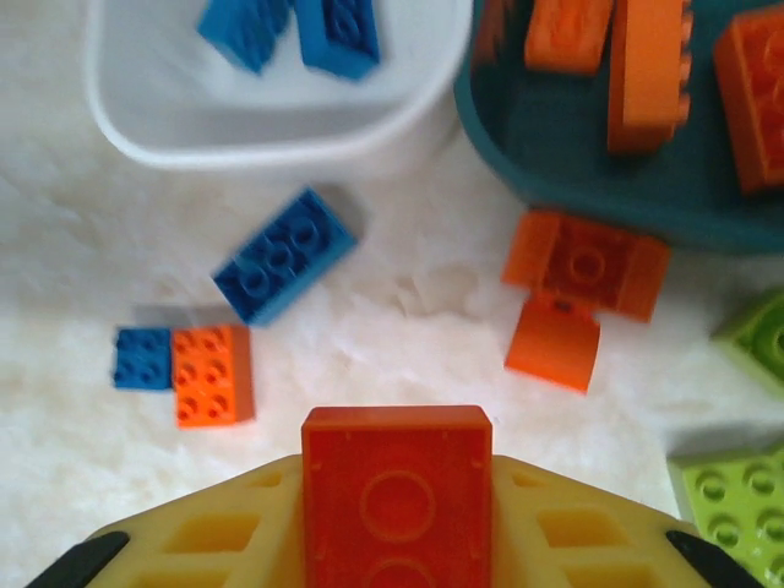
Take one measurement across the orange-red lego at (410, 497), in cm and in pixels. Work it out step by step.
Actual size ≈ 3.1 cm
Opposite edges: (305, 497), (490, 497)
Size in the image = 490 - 305 = 185 px
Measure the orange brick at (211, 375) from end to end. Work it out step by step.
Actual size ≈ 4.6 cm
Opposite edges: (209, 328), (215, 425)
Size in the image = √((215 - 209)² + (425 - 328)²) = 97 px
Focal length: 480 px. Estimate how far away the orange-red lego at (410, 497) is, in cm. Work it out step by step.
Distance from the camera = focal length × actual size / size in the image = 480 × 3.1 / 185 = 8.0 cm
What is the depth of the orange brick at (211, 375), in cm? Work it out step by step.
Distance from the camera = focal length × actual size / size in the image = 480 × 4.6 / 97 = 22.8 cm
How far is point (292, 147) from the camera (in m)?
0.173
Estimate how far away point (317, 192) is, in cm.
24.4
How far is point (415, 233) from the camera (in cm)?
23.0
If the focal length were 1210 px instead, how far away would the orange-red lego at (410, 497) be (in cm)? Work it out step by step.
Distance from the camera = focal length × actual size / size in the image = 1210 × 3.1 / 185 = 20.3 cm
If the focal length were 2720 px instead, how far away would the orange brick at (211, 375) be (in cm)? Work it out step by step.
Distance from the camera = focal length × actual size / size in the image = 2720 × 4.6 / 97 = 129.0 cm
